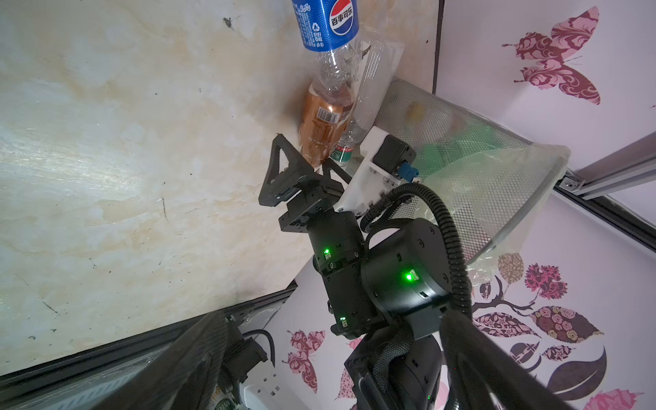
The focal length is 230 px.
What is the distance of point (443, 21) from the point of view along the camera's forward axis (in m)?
0.483

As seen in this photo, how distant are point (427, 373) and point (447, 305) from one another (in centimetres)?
8.3

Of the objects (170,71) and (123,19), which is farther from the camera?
(170,71)

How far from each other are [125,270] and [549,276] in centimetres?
86.2

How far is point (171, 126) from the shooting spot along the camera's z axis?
0.212 metres

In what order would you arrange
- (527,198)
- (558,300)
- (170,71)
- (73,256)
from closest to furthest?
(170,71), (73,256), (527,198), (558,300)

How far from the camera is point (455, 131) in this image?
35.0 cm

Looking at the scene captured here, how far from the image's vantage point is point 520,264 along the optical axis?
23.74 inches

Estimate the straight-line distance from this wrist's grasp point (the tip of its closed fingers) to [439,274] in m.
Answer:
0.103

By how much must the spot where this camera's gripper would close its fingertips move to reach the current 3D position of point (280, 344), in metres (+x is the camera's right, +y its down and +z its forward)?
(-0.177, 0.437, 0.701)

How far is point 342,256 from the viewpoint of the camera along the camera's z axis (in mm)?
221

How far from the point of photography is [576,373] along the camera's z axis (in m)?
0.528

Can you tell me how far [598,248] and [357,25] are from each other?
76.4 centimetres

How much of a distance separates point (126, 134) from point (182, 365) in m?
0.200

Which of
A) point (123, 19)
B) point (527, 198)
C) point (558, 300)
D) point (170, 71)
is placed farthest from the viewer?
point (558, 300)

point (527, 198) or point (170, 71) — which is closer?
point (170, 71)

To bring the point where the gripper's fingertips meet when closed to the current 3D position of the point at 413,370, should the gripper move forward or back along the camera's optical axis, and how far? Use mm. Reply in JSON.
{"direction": "forward", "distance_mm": 97}

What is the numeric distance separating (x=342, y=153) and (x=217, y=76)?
0.207 metres

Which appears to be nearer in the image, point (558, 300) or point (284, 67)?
point (284, 67)

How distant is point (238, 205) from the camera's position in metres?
0.342

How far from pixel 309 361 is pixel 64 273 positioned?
0.712 metres

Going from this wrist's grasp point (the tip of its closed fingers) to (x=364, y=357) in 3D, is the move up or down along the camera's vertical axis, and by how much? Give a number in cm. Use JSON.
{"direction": "down", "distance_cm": 7.7}

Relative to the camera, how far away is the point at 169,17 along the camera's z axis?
0.167 metres

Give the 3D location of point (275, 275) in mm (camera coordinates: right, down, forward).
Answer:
(-151, 204, 617)

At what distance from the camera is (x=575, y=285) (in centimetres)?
55.8

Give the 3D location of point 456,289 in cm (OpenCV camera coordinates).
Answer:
(8.4, 5.9, 15.3)

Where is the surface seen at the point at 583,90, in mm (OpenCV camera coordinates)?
(454, -176, 410)
